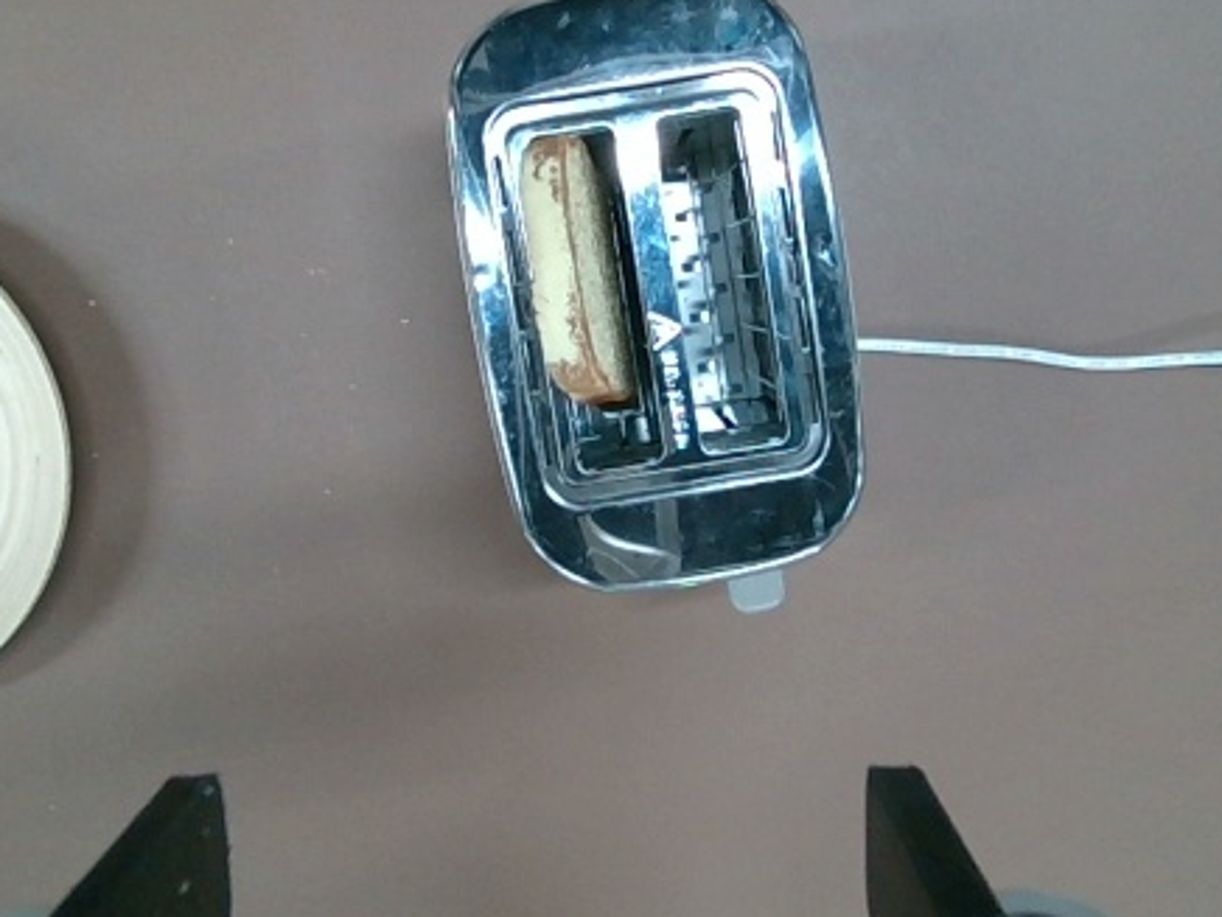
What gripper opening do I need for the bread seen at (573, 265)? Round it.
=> 4 cm.
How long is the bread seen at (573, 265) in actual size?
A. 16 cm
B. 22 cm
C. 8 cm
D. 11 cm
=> D
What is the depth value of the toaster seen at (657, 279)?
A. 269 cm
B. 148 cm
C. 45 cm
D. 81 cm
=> C
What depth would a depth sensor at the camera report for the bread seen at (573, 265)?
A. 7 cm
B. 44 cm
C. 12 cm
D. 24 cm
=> B
